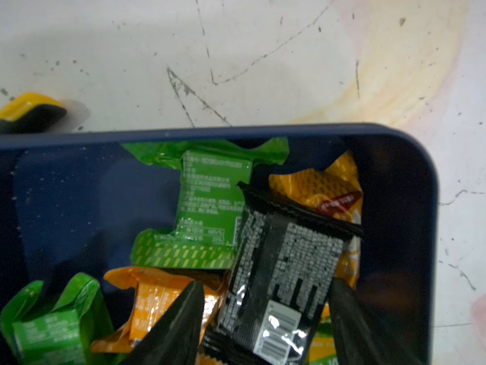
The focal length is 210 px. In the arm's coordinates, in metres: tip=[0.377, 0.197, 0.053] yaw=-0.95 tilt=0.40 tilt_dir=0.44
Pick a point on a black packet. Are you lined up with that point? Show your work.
Black packet: at (287, 263)
Spot straight below the gripper: (265, 292)
Offset right in the picture ≈ 0.009 m
Offset up in the picture ≈ 0.014 m
Picture right, in the arm's axes = (cos(yaw), sin(yaw)) = (cos(-0.95), sin(-0.95)) = (0.582, -0.813)
Picture up, in the arm's axes = (-sin(yaw), cos(yaw)) = (0.813, 0.582)
Move = offset right × picture right + offset up × picture up = 0.009 × (0.582, -0.813) + 0.014 × (0.813, 0.582) = (0.017, 0.001) m
New position = tip + move = (0.377, 0.197) + (0.017, 0.001) = (0.394, 0.198) m
Distance to move = √(0.017² + 0.001²) = 0.017 m
Lined up (within 0.02 m)? 0.017 < 0.02, so yes
